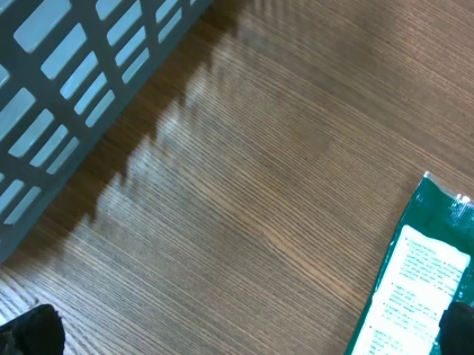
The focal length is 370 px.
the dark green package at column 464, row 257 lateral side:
Right.
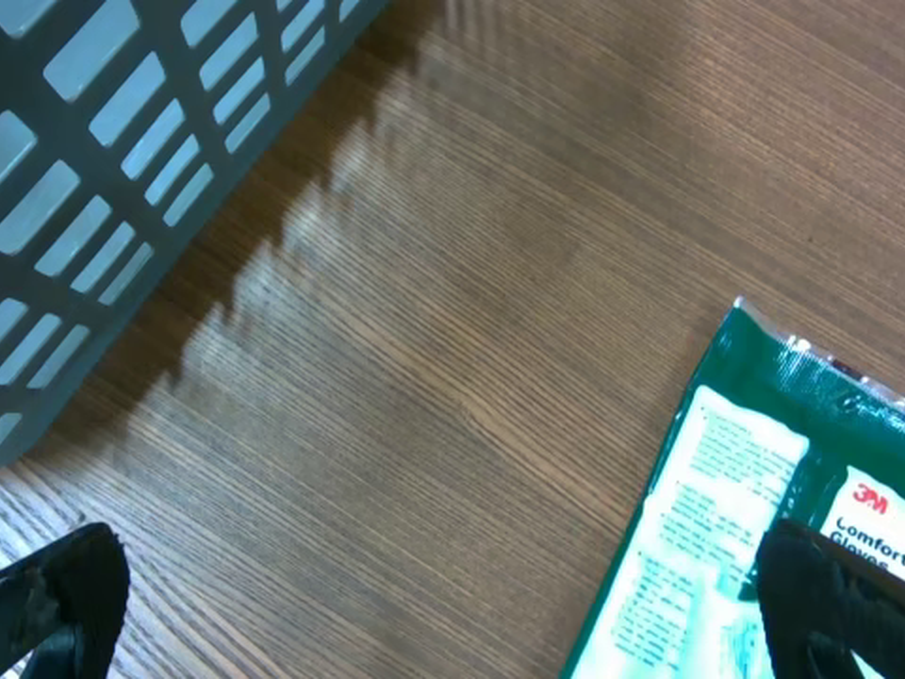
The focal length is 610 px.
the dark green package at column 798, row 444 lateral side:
Right.
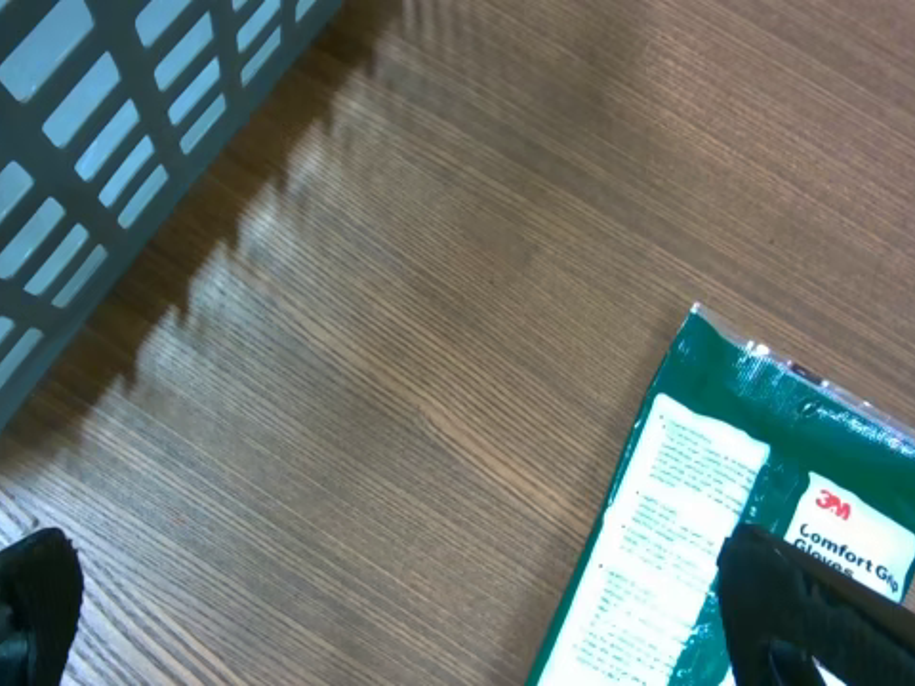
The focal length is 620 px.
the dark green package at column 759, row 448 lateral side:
Right.
